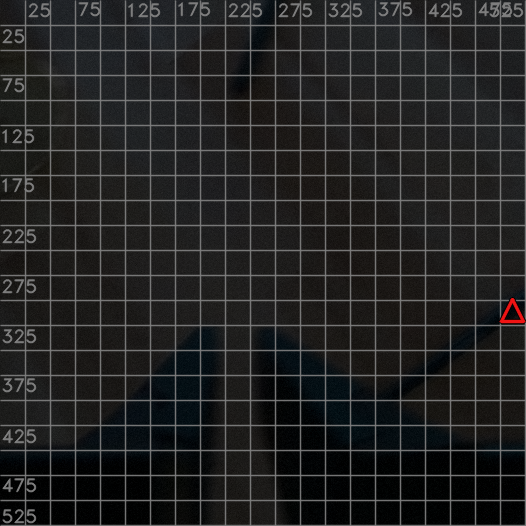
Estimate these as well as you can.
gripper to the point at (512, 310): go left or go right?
right

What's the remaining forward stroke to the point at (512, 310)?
5.9 centimeters

